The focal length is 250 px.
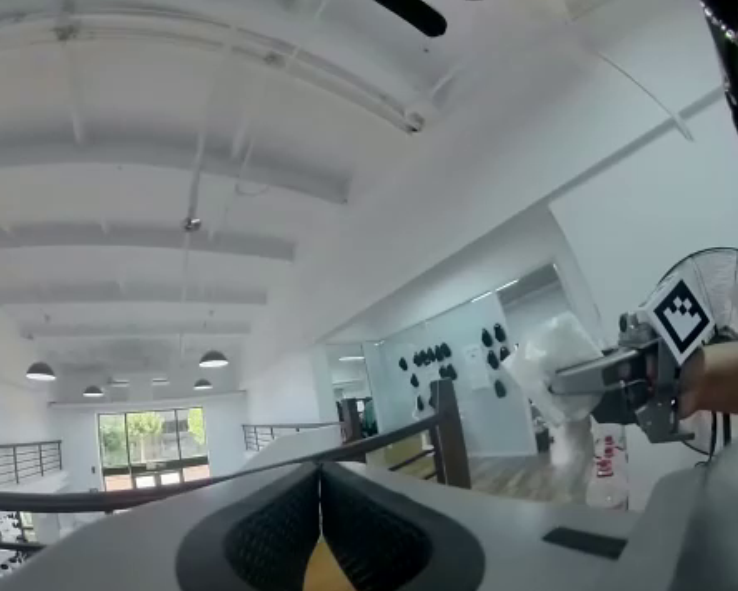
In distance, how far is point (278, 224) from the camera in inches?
132.35

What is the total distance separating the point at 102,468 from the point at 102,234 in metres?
6.742

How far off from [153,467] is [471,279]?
8390 mm

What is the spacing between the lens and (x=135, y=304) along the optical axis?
3255 millimetres

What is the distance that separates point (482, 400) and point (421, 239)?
102.05 inches

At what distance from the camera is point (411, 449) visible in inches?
142.41

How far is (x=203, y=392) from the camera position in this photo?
18.080ft

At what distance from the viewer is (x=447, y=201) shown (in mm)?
2058

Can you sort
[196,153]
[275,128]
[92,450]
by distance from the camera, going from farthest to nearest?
[92,450]
[275,128]
[196,153]

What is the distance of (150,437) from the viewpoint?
437.4cm

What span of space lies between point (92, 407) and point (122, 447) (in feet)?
4.743

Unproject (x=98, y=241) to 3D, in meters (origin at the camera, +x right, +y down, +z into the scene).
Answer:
(-3.257, -0.869, 2.048)

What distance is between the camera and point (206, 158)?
78.73 inches

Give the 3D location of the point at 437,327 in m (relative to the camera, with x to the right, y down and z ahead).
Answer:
(1.133, 0.508, 4.118)

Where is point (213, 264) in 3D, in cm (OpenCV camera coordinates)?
(-245.1, -57.8, 356.4)

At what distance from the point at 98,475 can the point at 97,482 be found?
0.683 ft

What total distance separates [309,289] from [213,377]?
15.503ft

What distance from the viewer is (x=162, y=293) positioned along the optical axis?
3517 millimetres

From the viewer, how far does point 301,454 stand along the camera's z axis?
217.7 centimetres

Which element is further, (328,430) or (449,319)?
(449,319)

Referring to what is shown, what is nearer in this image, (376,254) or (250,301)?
(376,254)

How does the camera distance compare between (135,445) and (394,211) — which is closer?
(394,211)

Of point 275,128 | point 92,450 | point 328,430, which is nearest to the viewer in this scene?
point 275,128
